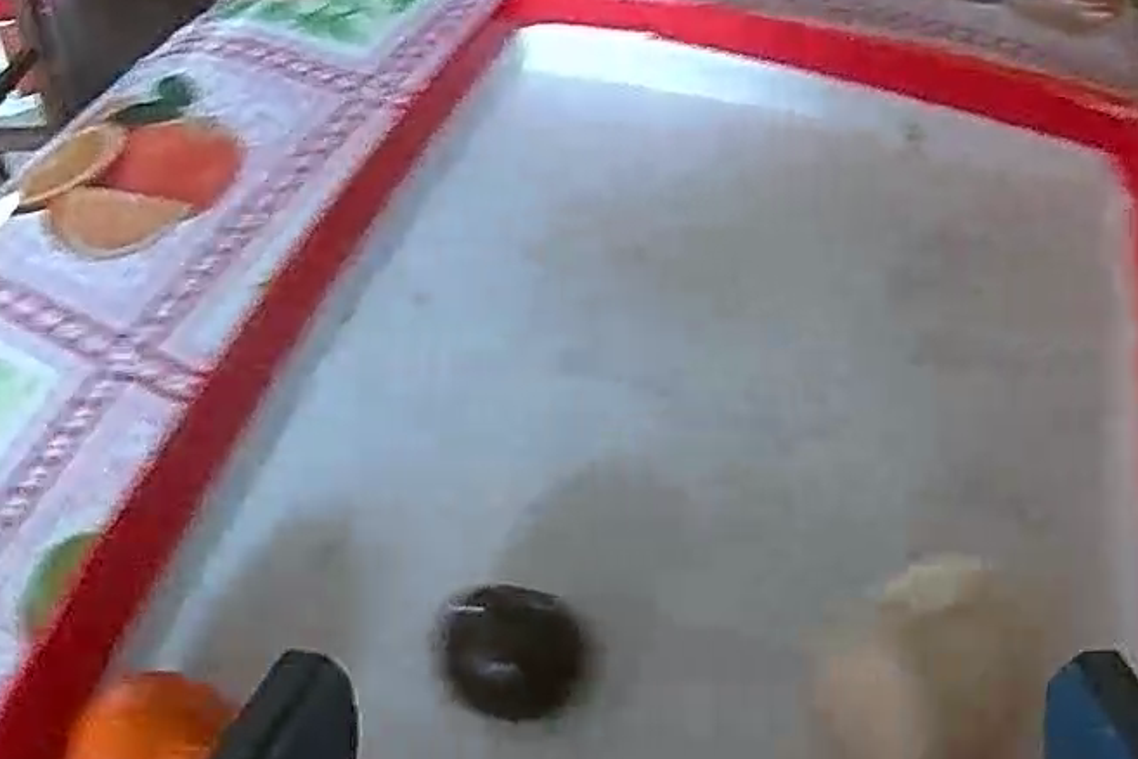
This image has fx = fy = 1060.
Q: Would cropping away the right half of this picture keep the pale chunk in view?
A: no
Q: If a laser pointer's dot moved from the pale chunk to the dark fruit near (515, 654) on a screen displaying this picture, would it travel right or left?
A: left
